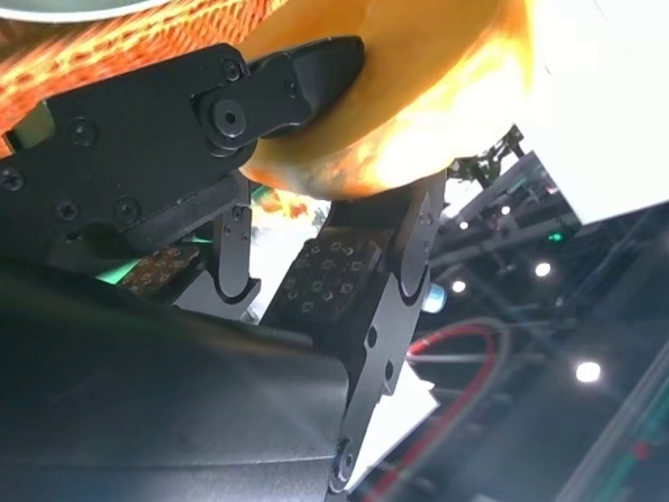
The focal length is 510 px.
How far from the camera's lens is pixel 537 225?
6404 millimetres

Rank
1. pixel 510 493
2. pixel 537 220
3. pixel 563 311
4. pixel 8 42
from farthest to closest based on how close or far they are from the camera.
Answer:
pixel 537 220 > pixel 563 311 > pixel 510 493 > pixel 8 42

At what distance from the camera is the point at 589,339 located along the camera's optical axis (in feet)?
14.676

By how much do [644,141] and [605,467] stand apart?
2116mm

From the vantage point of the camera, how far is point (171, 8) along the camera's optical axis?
0.777 ft

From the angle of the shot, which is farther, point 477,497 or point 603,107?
point 477,497

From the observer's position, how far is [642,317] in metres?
4.161

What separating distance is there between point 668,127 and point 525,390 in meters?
2.990

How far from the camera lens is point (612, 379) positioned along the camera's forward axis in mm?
3828

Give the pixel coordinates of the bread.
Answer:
(420, 73)

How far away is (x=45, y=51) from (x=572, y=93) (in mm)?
2764

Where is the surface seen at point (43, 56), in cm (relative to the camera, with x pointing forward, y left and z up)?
(21.0, 12.1, 8.1)

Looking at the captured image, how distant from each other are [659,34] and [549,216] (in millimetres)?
4530

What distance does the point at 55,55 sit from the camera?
0.693ft

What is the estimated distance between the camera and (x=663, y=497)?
9.139 feet

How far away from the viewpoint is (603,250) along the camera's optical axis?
220.10 inches

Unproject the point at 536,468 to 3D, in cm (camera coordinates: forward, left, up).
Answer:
(366.5, -145.9, -157.1)

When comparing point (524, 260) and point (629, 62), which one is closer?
point (629, 62)
